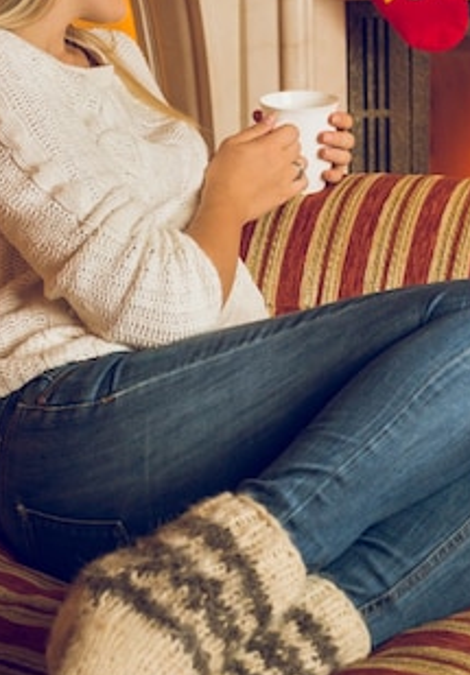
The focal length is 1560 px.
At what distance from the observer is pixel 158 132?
68.7 inches

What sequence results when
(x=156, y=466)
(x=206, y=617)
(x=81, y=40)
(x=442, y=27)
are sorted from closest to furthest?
(x=206, y=617) → (x=156, y=466) → (x=81, y=40) → (x=442, y=27)

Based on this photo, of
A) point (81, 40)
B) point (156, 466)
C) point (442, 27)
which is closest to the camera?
point (156, 466)

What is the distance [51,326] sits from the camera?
59.4 inches

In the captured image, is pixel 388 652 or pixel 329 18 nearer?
pixel 388 652

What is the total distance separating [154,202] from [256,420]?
0.31 m

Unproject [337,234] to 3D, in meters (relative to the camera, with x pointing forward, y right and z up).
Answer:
(1.86, 0.12, 0.12)

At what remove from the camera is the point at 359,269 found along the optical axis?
1.83 meters

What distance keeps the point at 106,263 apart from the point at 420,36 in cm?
146

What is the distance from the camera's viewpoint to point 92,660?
1.15 m

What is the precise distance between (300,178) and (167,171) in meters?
0.15

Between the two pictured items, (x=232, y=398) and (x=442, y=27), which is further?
(x=442, y=27)

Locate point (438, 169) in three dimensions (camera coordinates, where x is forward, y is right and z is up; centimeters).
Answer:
(313, 41, 34)

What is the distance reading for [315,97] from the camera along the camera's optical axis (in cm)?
171

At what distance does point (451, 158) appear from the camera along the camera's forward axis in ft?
10.2

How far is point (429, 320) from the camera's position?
1.50m

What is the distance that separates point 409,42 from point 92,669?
1808 millimetres

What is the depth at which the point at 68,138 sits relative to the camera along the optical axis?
1.48m

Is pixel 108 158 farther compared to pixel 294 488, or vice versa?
pixel 108 158

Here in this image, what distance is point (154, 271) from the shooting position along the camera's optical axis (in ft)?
4.76

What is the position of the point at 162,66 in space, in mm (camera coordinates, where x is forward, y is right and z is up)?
(2915, -136, 509)

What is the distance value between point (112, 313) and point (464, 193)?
0.59 meters

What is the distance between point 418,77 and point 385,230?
1.24 m
